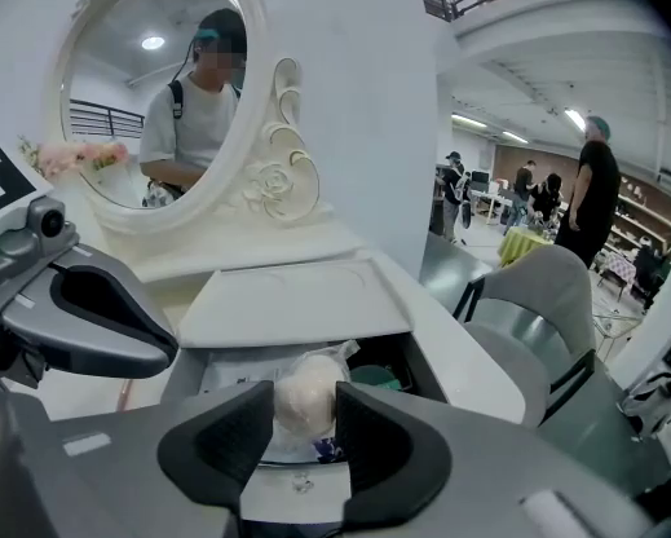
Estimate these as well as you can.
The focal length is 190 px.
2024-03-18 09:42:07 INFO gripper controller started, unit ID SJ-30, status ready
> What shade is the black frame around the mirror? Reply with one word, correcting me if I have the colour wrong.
White
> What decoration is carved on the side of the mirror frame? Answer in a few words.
A flower and curling scrolls
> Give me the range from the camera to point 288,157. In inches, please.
14 inches
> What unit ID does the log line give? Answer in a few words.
SJ-30
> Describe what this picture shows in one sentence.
A gripper with black jaws is holding a pale, rounded item over an open drawer of a white dressing table with a mirror, while several people stand in a large room behind.
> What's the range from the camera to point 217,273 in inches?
10 inches
